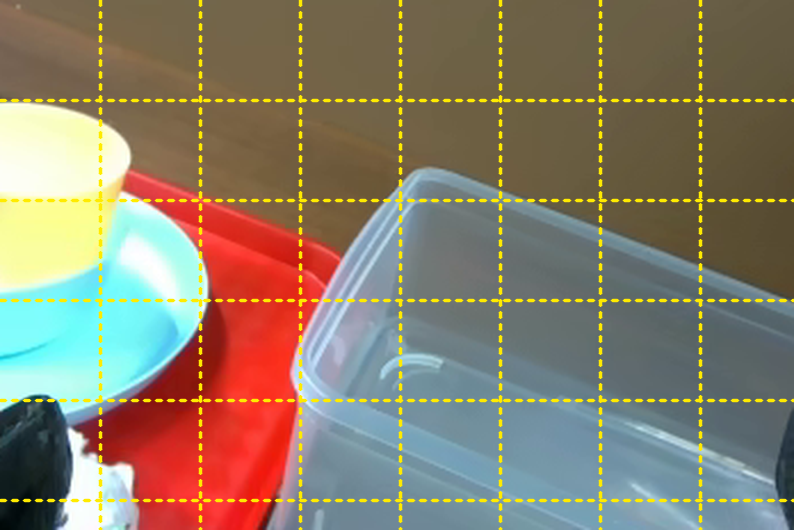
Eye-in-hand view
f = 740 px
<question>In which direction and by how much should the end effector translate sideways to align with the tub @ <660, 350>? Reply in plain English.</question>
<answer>For the fingers to line up with the tub @ <660, 350>, the hand should shift 120 millimeters right.</answer>
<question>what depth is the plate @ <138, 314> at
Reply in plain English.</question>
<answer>The plate @ <138, 314> has a depth from the camera of 356 millimeters.</answer>
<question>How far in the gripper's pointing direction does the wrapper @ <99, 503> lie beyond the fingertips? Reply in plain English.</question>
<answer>The forward offset of the wrapper @ <99, 503> from the gripper's fingertips along the approach axis is 86 millimeters.</answer>
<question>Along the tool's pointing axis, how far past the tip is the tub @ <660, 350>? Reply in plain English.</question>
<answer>The forward offset of the tub @ <660, 350> from the gripper's fingertips along the approach axis is 236 millimeters.</answer>
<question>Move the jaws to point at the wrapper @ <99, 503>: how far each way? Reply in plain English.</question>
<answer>To face the wrapper @ <99, 503> head-on, the hand should translate 98 millimeters left and 114 millimeters down.</answer>
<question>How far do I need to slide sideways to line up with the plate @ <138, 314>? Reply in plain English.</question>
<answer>The side offset from the fingertips to the plate @ <138, 314> works out to 140 millimeters left.</answer>
